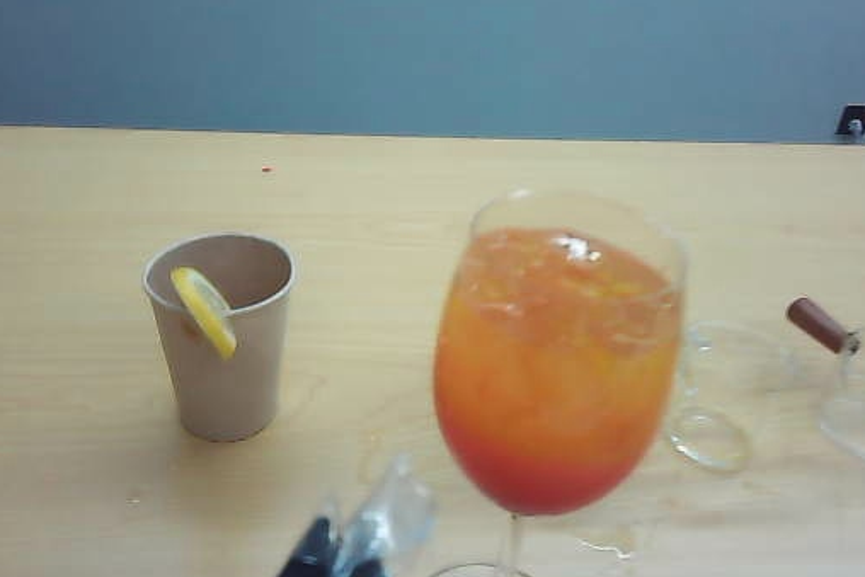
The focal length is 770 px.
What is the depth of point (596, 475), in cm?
23.5
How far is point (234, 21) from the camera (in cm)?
177.0
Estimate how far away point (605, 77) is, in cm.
197.8
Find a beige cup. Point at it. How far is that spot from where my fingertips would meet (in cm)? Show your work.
Where the fingertips would meet: pixel (337, 550), depth ~ 9.5 cm
Beige cup: pixel (225, 399), depth ~ 39.5 cm
Ahead = object depth - fingertip depth = 39.5 - 9.5 = 30.0 cm
Right of the fingertips ~ -8.6 cm
Down from the fingertips ~ 4.3 cm
Distance = sqrt(ahead**2 + right**2 + down**2) = sqrt(30.0**2 + (-8.6)**2 + 4.3**2) = 31.5 cm
